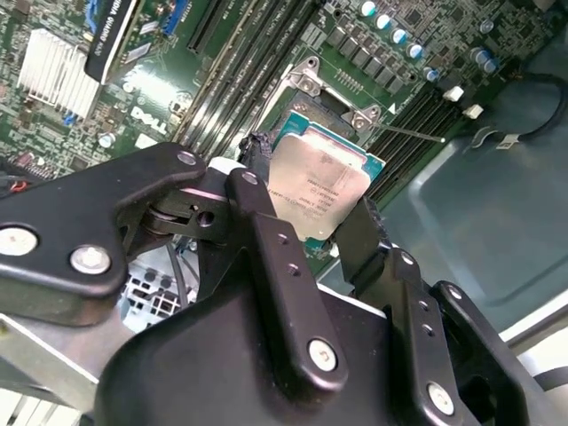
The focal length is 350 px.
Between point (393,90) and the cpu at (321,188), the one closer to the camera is the cpu at (321,188).
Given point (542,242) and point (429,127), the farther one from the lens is point (429,127).
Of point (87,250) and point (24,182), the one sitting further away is point (24,182).
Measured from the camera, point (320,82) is 238 mm away.
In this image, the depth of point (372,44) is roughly 227 mm.
